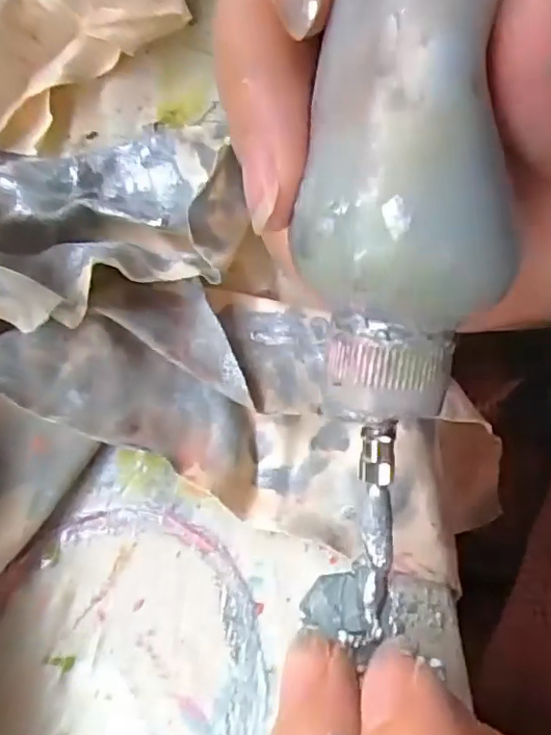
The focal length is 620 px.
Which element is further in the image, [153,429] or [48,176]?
[48,176]

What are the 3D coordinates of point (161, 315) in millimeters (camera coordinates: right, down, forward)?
(-27, -12, 148)

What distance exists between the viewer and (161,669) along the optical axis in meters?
0.13

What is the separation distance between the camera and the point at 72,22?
18.1 cm

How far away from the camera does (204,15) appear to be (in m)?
0.20

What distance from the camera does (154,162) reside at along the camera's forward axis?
0.533 feet

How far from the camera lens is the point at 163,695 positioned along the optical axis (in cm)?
13.0

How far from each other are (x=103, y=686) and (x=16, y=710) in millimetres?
18

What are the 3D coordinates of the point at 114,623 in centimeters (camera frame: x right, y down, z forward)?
(-3.4, 5.4, 13.5)

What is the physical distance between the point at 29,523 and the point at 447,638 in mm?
92

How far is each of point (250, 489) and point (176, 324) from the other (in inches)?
1.66

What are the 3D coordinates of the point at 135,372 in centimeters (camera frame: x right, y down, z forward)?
(-3.3, 0.1, 14.9)

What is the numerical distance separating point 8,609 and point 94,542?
0.02m

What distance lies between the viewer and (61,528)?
0.14 meters

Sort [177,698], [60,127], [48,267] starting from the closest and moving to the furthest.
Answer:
[177,698] < [48,267] < [60,127]

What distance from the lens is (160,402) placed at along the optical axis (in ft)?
0.48

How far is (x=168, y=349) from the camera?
0.14 metres

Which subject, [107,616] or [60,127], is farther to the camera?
[60,127]

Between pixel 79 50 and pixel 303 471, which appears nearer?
pixel 303 471

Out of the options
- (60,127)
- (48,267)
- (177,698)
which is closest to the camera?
(177,698)

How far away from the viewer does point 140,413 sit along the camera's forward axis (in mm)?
143

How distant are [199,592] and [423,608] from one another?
4.8 cm

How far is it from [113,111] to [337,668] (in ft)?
0.54
